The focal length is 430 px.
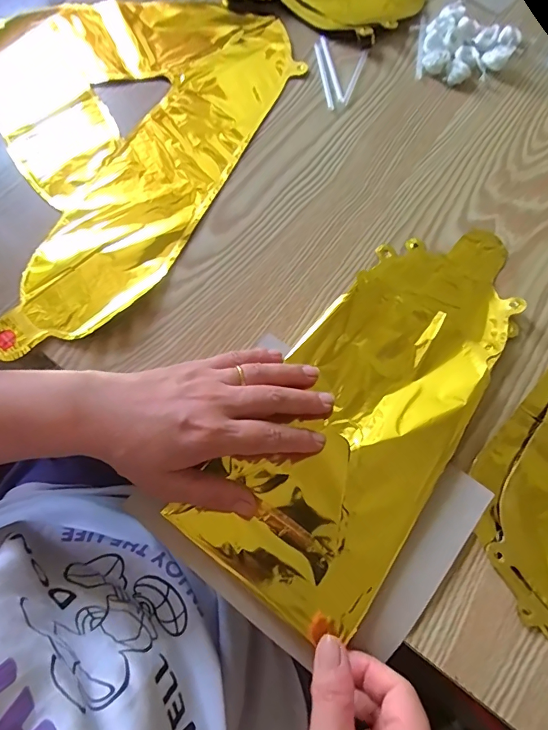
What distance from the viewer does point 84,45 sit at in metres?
0.446

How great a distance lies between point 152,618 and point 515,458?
0.925ft

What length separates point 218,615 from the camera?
1.134 feet

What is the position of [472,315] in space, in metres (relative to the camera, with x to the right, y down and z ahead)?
(0.155, -0.039, 0.341)

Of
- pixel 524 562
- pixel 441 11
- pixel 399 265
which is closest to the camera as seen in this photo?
pixel 524 562

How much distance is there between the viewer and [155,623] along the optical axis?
0.306 m

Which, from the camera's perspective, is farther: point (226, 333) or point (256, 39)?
point (256, 39)

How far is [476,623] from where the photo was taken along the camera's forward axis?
27.8cm

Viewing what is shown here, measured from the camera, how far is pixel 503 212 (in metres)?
0.378

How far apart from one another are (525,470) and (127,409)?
0.272m

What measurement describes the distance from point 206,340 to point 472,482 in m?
0.215

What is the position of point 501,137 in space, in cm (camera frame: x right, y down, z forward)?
(21.0, -21.2, 40.3)

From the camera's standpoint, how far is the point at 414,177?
38.7cm

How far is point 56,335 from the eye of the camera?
1.059ft

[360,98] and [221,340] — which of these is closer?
[221,340]

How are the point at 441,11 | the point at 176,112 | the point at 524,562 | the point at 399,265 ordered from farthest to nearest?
1. the point at 441,11
2. the point at 176,112
3. the point at 399,265
4. the point at 524,562

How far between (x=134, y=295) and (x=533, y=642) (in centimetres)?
35.8

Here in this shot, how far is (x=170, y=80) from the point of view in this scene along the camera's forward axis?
0.419 meters

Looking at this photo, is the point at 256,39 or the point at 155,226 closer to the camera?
the point at 155,226

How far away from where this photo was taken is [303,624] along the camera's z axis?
284 millimetres

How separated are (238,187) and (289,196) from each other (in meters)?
0.047

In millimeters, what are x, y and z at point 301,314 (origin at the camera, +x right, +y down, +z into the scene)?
(22, -41, 343)

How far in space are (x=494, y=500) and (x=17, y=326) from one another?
14.68 inches
